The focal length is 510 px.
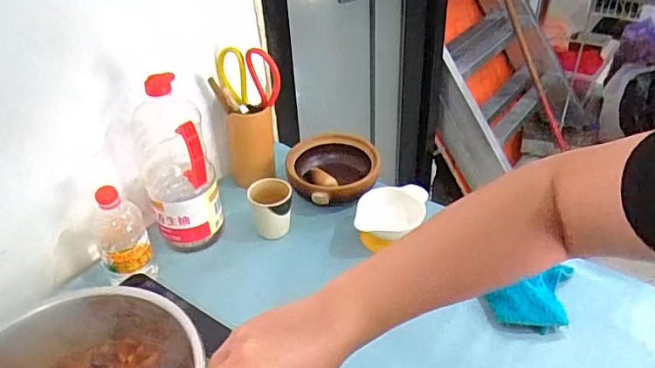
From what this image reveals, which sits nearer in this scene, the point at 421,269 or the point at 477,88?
the point at 421,269

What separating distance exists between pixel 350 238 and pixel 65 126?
17.57 inches

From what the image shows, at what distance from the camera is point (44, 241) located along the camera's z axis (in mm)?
733

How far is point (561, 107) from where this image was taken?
2029 millimetres

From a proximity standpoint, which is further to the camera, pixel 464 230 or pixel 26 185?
pixel 26 185

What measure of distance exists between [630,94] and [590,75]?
1.646 feet

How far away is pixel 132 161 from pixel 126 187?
4.3 cm

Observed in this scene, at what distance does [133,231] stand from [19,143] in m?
0.180

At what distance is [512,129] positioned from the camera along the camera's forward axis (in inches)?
73.57

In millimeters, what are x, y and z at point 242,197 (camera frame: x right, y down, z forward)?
(-156, 25, 941)

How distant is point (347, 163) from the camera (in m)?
0.971

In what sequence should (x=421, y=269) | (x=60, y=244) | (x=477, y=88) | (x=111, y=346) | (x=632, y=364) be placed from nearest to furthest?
(x=421, y=269) → (x=111, y=346) → (x=632, y=364) → (x=60, y=244) → (x=477, y=88)

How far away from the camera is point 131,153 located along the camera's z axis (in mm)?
793

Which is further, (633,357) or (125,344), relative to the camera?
(633,357)

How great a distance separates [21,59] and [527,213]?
0.592 metres

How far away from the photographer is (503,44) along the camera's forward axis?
2.062 m

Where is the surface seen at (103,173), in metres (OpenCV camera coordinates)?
(-0.335, -0.016, 0.766)

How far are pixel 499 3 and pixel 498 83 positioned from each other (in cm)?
48.1

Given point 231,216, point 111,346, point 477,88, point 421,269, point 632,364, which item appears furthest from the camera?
point 477,88

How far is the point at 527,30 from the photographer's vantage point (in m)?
2.260

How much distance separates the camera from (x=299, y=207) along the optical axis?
90.0 centimetres

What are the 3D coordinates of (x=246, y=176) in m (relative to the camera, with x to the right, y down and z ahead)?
(-0.158, -0.015, 1.004)

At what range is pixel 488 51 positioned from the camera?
196.6cm
